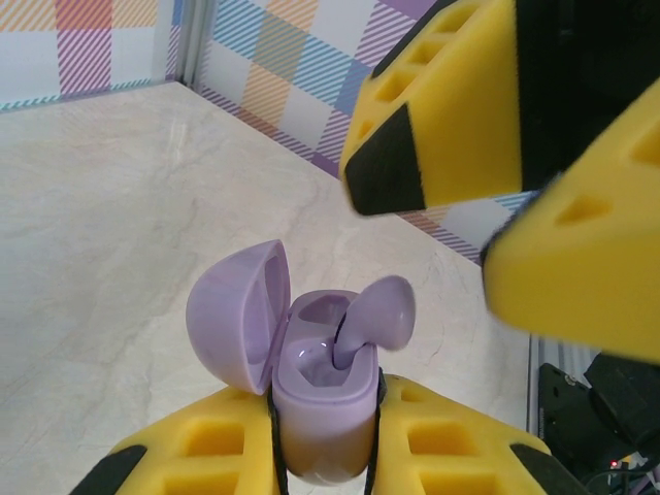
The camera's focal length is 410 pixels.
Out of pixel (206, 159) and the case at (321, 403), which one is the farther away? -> Pixel (206, 159).
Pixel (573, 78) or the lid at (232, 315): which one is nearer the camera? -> The lid at (232, 315).
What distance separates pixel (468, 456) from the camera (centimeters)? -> 6.0 centimeters.
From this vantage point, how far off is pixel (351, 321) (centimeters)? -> 8.0 centimeters.
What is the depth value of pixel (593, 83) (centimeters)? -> 10.6 centimeters.
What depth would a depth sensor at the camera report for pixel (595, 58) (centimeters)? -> 10.3 centimeters.
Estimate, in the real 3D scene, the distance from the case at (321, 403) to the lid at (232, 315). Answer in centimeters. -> 2.1 centimeters.
